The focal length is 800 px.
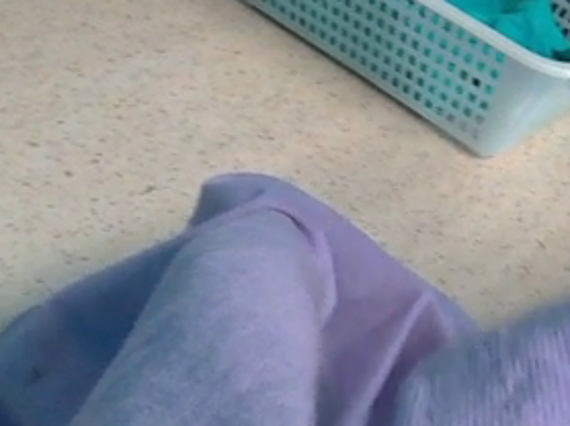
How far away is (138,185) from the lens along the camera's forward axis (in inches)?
18.84

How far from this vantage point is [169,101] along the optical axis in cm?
55.0

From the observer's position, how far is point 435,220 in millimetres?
514

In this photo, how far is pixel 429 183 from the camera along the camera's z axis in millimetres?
542

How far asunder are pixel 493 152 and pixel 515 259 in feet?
0.344

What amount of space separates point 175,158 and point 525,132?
0.256 metres

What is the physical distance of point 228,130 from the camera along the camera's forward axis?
21.29 inches

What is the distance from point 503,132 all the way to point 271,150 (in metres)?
0.163

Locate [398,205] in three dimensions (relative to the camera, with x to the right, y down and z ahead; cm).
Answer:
(7.5, -0.4, 51.7)

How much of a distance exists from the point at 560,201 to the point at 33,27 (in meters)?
0.392

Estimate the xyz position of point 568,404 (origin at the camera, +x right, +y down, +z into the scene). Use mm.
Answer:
(26, 17, 70)

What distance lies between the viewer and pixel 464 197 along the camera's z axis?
538mm

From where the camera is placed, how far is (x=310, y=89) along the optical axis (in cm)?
60.0

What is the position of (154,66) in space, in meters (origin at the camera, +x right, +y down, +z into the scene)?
(-0.090, -0.103, 0.579)

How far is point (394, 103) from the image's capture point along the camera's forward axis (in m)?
0.611

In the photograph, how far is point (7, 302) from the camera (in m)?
0.395
